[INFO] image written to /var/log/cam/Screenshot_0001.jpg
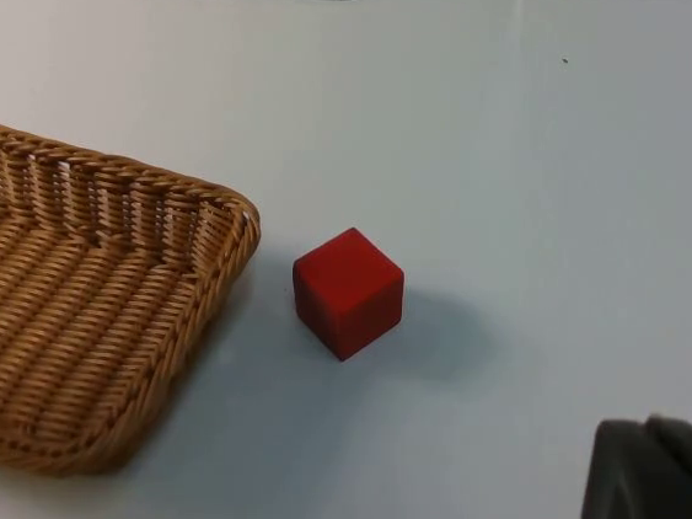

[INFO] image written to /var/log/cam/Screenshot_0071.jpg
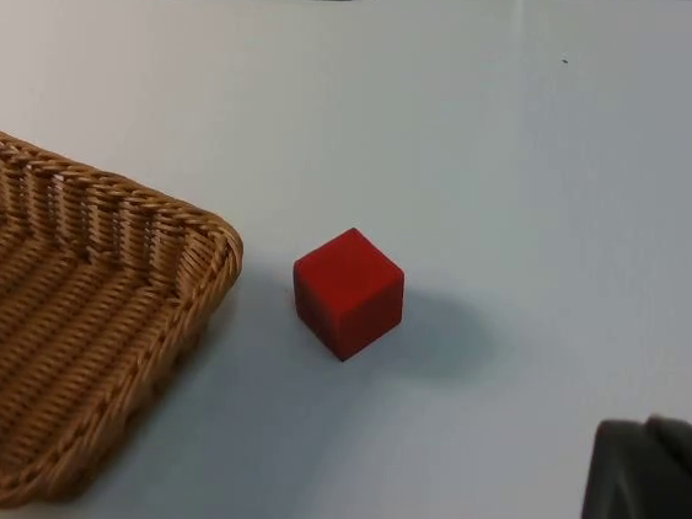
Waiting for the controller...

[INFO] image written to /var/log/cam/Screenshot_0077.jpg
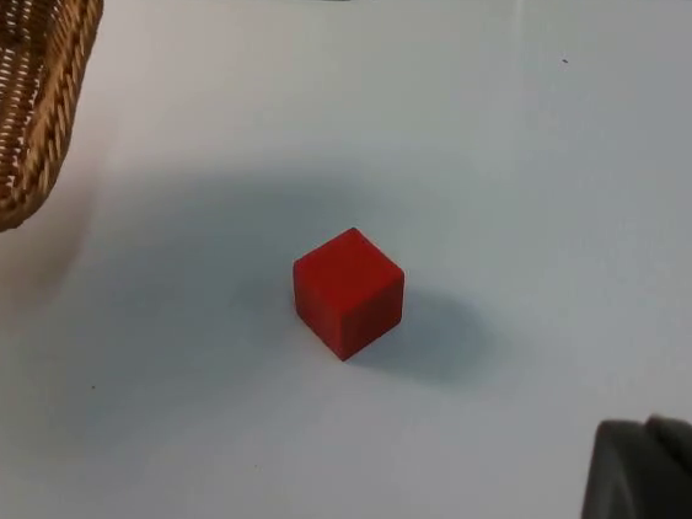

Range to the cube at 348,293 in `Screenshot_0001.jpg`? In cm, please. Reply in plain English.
Depth: 44.1cm.
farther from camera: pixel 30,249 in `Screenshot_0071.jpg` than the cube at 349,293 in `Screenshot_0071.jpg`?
Yes.
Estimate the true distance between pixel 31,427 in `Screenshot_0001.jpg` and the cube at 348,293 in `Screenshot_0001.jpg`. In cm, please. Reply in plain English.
Approximately 19.3cm.
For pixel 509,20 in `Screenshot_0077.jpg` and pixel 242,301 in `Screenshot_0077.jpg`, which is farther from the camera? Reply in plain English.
Looks like pixel 509,20 in `Screenshot_0077.jpg`.
